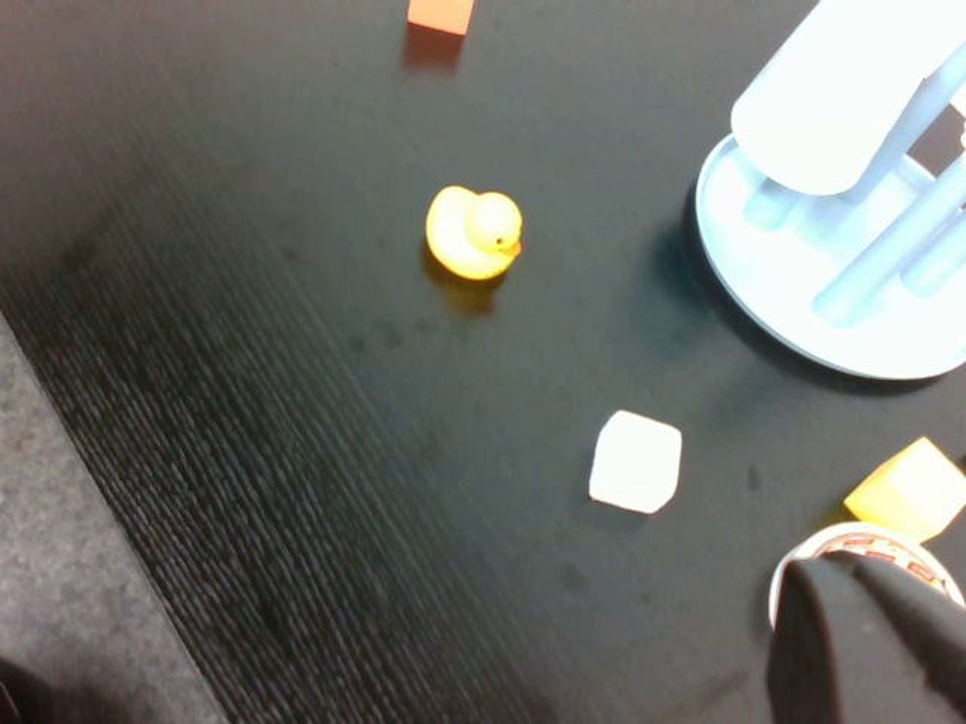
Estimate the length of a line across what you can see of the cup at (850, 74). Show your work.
Physical span: about 6.3 cm
Edge pixels: (795, 30), (898, 113)
Span in pixels = sqrt((898 - 795)^2 + (113 - 30)^2) = 132 px
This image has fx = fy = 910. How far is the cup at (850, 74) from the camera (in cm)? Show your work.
Depth = focal length * physical span / span in pixels = 910 * 6.3 / 132 = 43.4 cm
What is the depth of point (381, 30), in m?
0.540
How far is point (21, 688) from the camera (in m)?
0.931
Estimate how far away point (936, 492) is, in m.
0.431
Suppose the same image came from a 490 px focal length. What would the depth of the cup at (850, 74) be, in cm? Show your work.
Depth = focal length * physical span / span in pixels = 490 * 6.3 / 132 = 23.4 cm
